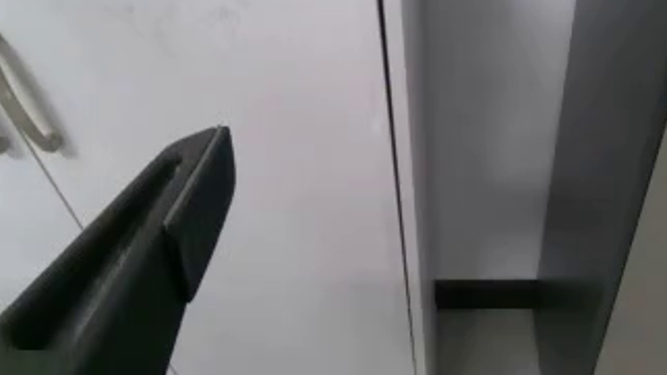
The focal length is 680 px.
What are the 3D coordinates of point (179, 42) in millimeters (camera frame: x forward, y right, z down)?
(490, -105, -101)

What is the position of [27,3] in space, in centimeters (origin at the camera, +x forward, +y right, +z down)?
(47.7, -19.9, -12.2)

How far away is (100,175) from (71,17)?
0.174 meters

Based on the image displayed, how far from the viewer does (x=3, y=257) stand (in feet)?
2.474

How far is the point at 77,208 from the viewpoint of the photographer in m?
0.665

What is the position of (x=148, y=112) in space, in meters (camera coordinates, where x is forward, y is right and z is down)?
(0.549, -0.141, -0.058)

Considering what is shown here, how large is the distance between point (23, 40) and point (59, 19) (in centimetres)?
3.6

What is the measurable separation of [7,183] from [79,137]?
4.24 inches

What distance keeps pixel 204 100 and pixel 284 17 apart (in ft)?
0.350

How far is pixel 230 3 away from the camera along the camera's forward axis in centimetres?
45.7

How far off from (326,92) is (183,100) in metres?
0.110

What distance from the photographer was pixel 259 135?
55.4 centimetres

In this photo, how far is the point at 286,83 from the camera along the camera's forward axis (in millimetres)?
507

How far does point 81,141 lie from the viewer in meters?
0.588

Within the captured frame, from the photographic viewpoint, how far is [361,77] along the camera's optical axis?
0.495 meters

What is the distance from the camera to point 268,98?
1.708 feet

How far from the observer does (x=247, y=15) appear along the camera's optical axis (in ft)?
1.519
